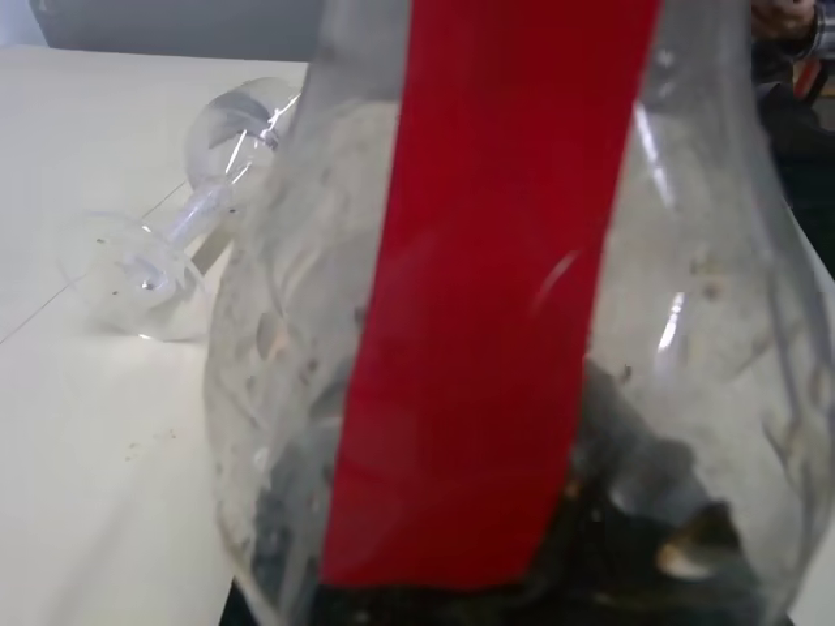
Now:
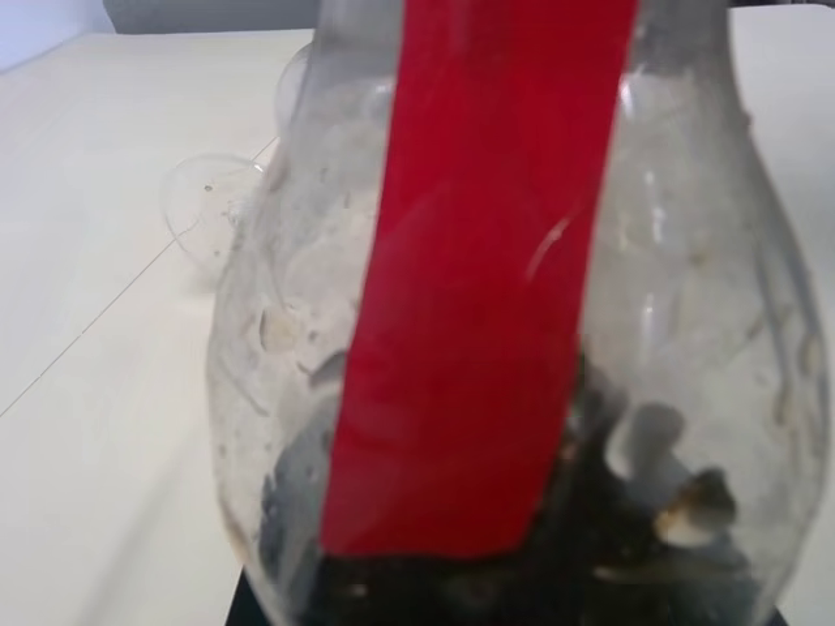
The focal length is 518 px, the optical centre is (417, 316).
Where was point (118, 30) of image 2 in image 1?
[49, 43]
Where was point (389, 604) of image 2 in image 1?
on the gripper
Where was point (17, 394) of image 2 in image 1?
out of view
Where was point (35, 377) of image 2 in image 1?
out of view
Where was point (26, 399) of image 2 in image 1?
out of view
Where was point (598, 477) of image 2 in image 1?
on the gripper
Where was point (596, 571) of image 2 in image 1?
on the gripper
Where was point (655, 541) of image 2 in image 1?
on the gripper
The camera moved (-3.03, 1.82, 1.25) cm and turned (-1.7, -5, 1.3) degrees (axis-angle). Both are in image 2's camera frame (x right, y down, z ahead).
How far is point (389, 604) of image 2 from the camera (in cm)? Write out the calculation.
Match in image 1: it moves with the camera, so can't triangulate
Depth by eye ≈ 7.7 cm
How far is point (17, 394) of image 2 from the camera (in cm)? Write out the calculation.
Match in image 1: out of view, so can't triangulate
Depth by eye ≈ 22.0 cm
